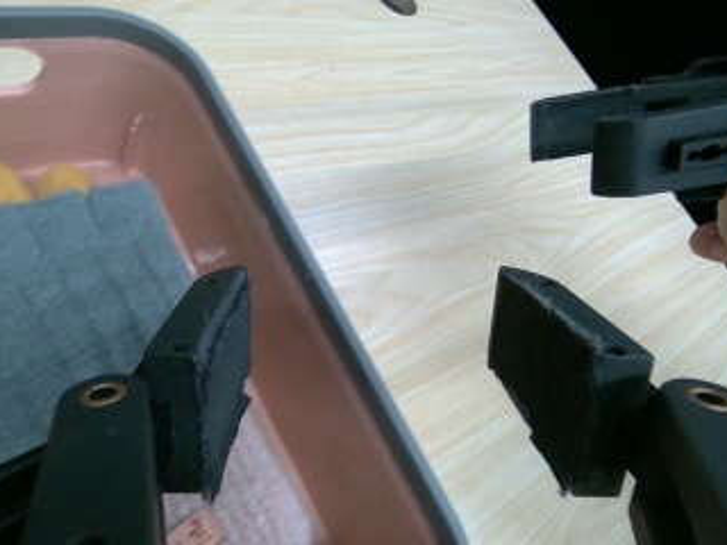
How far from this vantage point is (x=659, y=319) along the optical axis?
0.45m

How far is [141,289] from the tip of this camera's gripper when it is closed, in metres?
0.09

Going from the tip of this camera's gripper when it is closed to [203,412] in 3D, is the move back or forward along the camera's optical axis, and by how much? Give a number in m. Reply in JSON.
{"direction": "back", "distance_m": 0.043}

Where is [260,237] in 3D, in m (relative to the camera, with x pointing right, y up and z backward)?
(-0.043, 0.015, -0.202)

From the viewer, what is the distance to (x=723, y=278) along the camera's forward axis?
1.757 ft

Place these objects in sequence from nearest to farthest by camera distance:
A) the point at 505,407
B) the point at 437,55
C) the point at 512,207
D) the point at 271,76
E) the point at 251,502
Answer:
the point at 251,502
the point at 505,407
the point at 271,76
the point at 512,207
the point at 437,55

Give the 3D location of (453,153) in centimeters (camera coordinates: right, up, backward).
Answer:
(7.3, 9.8, -41.0)

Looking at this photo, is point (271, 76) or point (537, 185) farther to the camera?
point (537, 185)

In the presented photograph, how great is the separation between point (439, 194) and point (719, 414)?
1.067 feet

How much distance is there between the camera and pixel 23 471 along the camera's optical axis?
5.9 cm

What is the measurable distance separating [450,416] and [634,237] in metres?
0.31

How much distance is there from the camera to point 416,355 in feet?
1.00

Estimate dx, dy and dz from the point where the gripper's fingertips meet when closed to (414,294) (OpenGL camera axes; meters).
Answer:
(0.031, -0.006, -0.210)

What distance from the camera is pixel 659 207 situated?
539 millimetres

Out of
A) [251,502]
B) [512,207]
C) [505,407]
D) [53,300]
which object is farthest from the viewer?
[512,207]

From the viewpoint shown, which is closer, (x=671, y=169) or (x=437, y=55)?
(x=671, y=169)

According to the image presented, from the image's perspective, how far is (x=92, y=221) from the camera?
0.17 meters

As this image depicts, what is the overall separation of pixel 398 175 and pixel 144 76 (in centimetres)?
19.7

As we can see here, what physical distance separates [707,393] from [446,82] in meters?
0.43

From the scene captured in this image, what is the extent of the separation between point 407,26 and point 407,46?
30mm

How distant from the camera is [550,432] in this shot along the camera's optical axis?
8.3cm

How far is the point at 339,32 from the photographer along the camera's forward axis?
40.9cm

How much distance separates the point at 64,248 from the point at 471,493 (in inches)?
9.49

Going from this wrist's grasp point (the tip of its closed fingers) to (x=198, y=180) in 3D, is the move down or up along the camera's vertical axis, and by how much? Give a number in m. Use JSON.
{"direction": "up", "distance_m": 0.051}

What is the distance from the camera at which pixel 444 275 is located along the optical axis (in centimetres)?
34.5

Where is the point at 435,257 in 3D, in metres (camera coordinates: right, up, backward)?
(0.049, 0.010, -0.347)

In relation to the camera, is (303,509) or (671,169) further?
(303,509)
